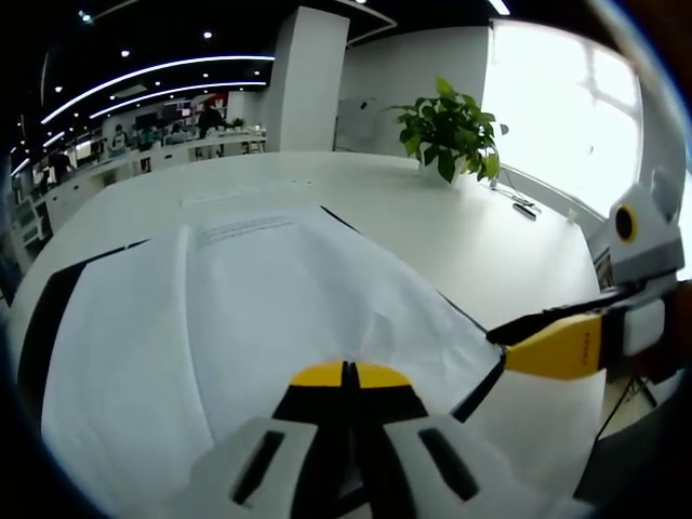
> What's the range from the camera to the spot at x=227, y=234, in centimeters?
approximately 22.1 centimeters
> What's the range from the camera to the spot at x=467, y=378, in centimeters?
approximately 11.3 centimeters
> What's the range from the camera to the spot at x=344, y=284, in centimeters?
approximately 17.6 centimeters
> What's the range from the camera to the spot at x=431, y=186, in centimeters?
approximately 62.0 centimeters
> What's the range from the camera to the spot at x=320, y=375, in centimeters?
approximately 8.7 centimeters
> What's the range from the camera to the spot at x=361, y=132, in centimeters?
approximately 291.8 centimeters
